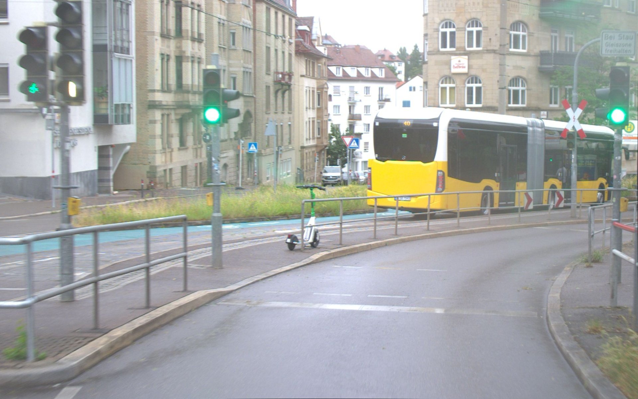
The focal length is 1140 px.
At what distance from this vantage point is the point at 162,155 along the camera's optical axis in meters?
64.5

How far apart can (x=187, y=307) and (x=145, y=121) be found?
161 ft

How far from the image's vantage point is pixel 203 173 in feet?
237

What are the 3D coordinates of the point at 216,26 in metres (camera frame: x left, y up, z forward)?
(6.93, 11.61, 78.64)

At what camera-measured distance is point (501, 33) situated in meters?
66.8

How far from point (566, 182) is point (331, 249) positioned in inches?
864

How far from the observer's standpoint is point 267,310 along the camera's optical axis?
12453 mm

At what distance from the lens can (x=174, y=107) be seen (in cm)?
6566

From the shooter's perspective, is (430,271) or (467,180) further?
(467,180)

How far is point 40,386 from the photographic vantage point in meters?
7.96

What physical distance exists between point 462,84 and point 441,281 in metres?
53.0

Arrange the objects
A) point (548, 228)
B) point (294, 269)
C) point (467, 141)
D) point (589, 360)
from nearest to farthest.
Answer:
point (589, 360)
point (294, 269)
point (548, 228)
point (467, 141)

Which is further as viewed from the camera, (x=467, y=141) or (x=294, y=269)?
(x=467, y=141)

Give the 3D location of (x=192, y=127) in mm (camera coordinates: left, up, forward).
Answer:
(7746, 4216, 70907)

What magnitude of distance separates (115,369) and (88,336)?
2.40 ft

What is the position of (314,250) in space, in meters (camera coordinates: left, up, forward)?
(0.05, -0.96, 20.08)

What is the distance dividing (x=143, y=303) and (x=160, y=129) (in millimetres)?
53128

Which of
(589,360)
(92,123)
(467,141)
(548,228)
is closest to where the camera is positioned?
(589,360)

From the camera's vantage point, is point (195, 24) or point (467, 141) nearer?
point (467, 141)

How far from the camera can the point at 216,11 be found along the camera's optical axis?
3094 inches

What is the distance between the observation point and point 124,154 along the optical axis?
60543mm

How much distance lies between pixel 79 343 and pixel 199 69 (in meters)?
60.0

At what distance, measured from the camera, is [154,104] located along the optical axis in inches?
2527
